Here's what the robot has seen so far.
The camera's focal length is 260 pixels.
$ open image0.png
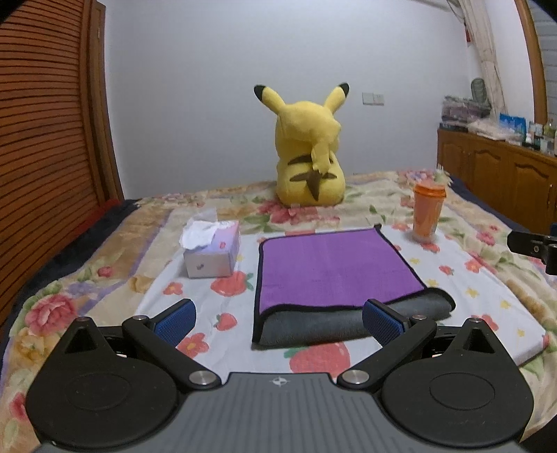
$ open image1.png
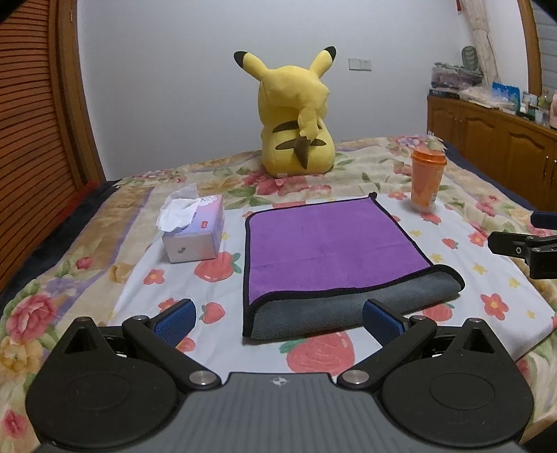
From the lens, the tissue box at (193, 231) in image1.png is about 0.40m away.
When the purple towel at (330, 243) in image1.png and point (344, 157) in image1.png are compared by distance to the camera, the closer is the purple towel at (330, 243) in image1.png.
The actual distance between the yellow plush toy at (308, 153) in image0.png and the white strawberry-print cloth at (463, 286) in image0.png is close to 0.59m.
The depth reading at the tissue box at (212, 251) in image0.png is 0.46m.
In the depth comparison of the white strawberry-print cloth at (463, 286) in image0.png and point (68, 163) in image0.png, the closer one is the white strawberry-print cloth at (463, 286) in image0.png.
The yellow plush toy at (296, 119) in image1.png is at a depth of 0.70m.
